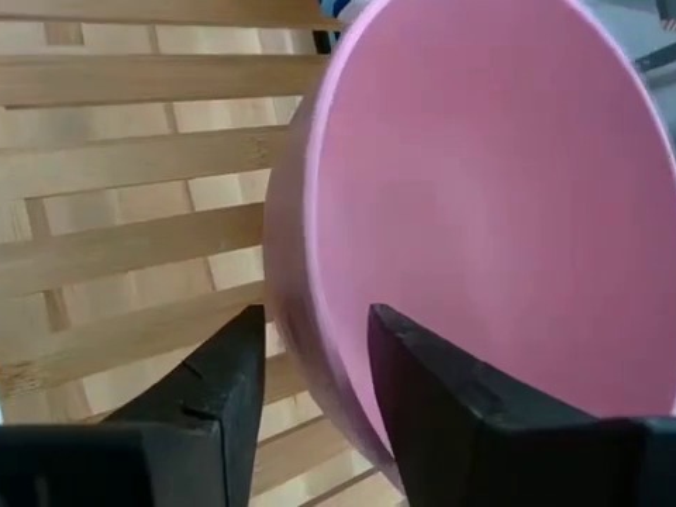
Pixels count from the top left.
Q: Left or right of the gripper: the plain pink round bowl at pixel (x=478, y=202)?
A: Right, no doubt.
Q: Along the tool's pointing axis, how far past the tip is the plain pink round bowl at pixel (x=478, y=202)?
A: About 7.3 centimetres along the axis.
